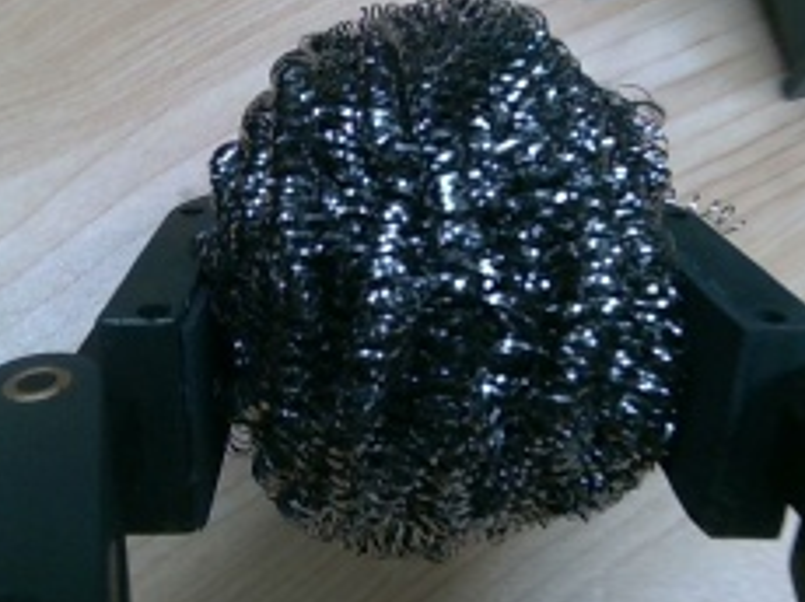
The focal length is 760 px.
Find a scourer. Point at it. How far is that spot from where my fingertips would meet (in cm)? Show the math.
Where the fingertips would meet: pixel (415, 257), depth: about 11.4 cm
Scourer: pixel (435, 250), depth: about 7.1 cm
Forward = object depth - fingertip depth = 7.1 - 11.4 = -4.3 cm
Right of the fingertips: about -0.2 cm
Down from the fingertips: about -0.3 cm
Straight-line distance = sqrt(forward^2 + right^2 + down^2) = sqrt((-4.3)^2 + (-0.2)^2 + (-0.3)^2) = 4.3 cm
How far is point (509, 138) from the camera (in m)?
0.07
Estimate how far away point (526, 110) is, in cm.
7.7
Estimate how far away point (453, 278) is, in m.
0.07
